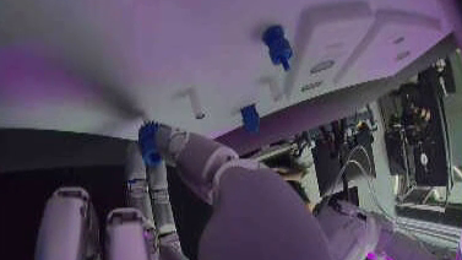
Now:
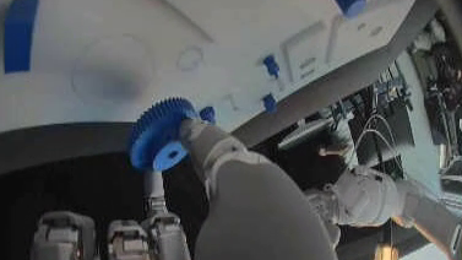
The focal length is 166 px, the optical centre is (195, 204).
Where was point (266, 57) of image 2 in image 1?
[273, 30]
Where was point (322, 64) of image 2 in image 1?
[329, 78]
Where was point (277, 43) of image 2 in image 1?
[299, 9]
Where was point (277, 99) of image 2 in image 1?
[258, 116]
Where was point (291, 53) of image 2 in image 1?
[312, 38]
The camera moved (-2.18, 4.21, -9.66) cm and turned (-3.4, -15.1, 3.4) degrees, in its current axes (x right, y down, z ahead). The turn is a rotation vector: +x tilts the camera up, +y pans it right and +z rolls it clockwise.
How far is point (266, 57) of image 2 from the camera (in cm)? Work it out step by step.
Match in image 1: (273, 30)
Lens distortion: too large to triangulate
Depth ≈ 15.0 cm
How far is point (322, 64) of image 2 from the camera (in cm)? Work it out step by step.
Match in image 1: (329, 78)
Lens distortion: too large to triangulate
Depth ≈ 17.9 cm
